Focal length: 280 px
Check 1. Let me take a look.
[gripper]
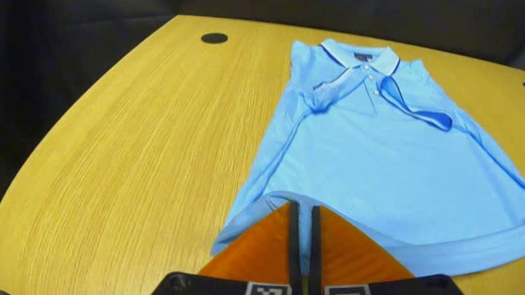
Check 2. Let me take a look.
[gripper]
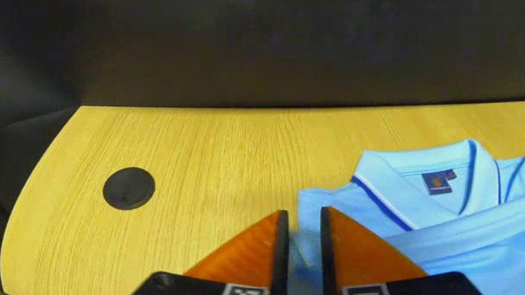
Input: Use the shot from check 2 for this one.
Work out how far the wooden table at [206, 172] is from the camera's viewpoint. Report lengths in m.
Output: 0.233 metres.
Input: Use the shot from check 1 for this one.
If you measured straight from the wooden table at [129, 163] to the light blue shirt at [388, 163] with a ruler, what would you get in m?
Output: 0.276 metres.
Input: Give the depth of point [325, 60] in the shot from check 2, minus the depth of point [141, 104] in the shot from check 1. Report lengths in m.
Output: -0.078 metres.
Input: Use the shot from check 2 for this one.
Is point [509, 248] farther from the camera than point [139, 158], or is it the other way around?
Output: Point [139, 158].
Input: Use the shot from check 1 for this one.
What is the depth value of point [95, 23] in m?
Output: 0.537 metres.
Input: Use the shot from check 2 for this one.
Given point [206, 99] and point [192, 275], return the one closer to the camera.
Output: Point [192, 275].
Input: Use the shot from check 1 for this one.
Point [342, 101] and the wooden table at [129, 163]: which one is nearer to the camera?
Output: The wooden table at [129, 163].
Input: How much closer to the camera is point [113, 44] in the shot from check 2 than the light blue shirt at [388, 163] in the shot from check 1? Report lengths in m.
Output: 0.049 metres.
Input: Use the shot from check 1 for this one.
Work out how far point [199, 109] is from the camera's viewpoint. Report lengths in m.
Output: 0.331 metres.
